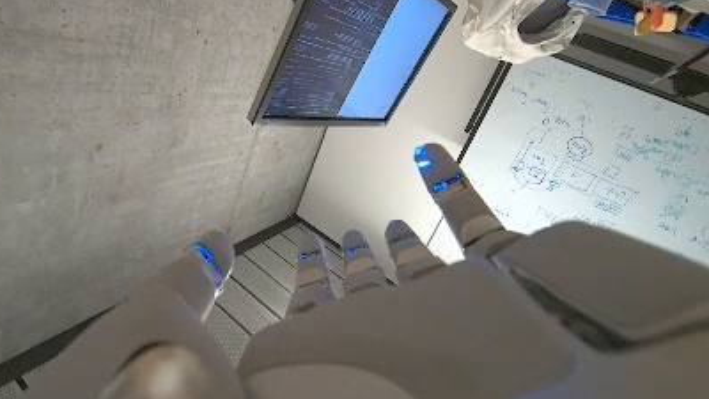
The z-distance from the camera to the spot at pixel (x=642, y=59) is 1.66 metres.
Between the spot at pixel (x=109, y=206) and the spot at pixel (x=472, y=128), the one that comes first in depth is the spot at pixel (x=109, y=206).
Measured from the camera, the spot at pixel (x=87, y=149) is 1.02 metres away.
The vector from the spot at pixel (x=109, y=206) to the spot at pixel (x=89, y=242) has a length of 0.12 metres.
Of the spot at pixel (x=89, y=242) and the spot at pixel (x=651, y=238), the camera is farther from the spot at pixel (x=651, y=238).
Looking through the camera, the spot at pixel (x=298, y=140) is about 2.16 metres away.
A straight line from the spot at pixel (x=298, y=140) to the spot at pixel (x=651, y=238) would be 1.56 metres long.
